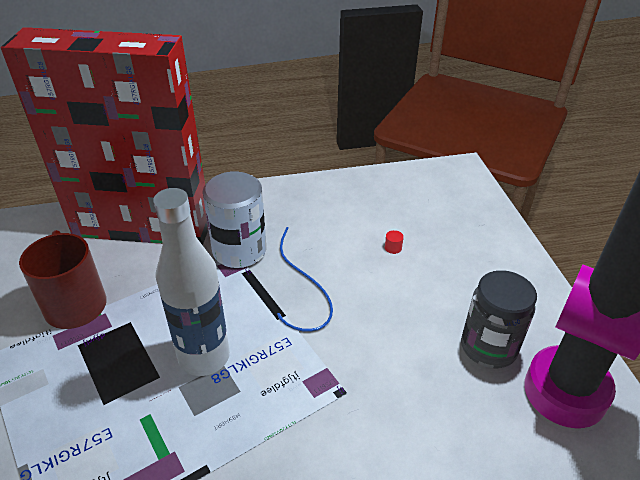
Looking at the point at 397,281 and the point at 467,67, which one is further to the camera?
the point at 467,67

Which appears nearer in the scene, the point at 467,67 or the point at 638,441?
the point at 638,441

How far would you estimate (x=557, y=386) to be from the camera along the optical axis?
0.611 m

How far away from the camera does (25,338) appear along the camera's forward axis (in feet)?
2.286

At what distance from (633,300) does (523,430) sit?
0.194m

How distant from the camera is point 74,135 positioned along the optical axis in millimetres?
707

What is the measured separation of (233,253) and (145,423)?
238mm

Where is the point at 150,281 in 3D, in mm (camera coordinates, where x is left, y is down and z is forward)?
(221, 54, 766)

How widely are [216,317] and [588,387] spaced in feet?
1.266

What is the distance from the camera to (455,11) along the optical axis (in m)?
1.656

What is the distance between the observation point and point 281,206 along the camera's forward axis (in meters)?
0.880

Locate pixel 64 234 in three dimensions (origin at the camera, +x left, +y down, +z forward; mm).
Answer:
(305, -7, 700)

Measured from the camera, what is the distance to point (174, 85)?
65.1 centimetres

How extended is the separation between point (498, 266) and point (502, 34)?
1071 millimetres

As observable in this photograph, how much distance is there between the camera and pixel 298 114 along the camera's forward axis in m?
2.509

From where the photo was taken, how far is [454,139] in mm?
1541

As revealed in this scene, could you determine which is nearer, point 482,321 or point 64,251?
point 482,321
